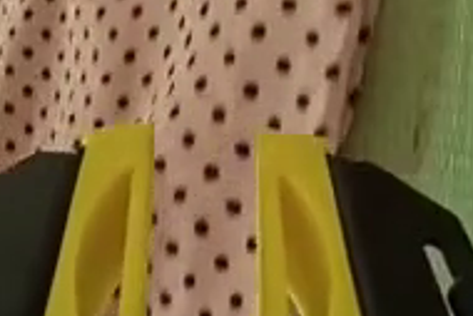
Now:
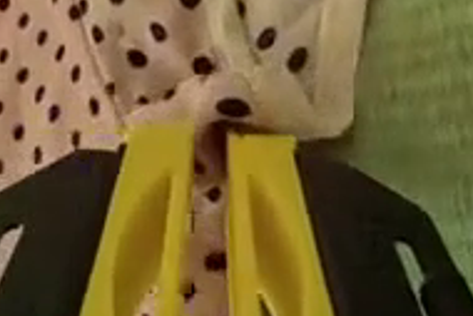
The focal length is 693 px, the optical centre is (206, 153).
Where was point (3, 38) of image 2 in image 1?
out of view
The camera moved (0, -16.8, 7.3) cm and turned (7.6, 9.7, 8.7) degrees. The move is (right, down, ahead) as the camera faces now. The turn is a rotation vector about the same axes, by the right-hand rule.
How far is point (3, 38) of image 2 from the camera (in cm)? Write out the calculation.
Match in image 1: out of view, so can't triangulate
Depth ≈ 27.2 cm
